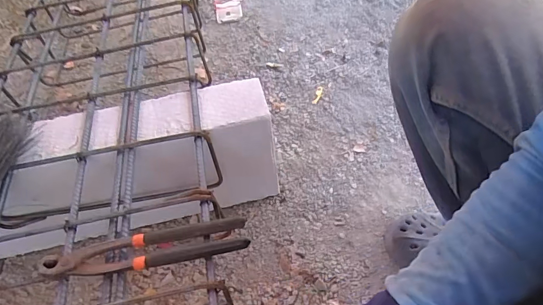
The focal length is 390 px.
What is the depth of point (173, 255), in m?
0.424
